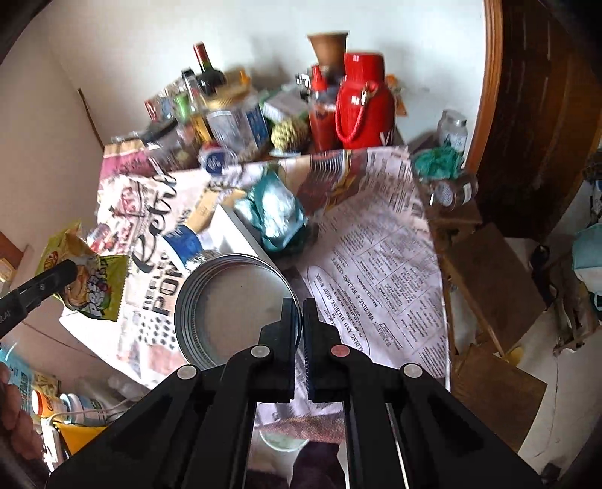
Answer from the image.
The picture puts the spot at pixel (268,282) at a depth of 13 cm.
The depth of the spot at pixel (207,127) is 47 cm.
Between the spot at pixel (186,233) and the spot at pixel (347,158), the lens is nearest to the spot at pixel (186,233).
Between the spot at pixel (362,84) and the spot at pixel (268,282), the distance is 32 cm.
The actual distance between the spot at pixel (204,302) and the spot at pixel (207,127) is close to 49 cm.
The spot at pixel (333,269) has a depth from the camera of 28 cm.
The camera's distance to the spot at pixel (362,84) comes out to 27 cm.
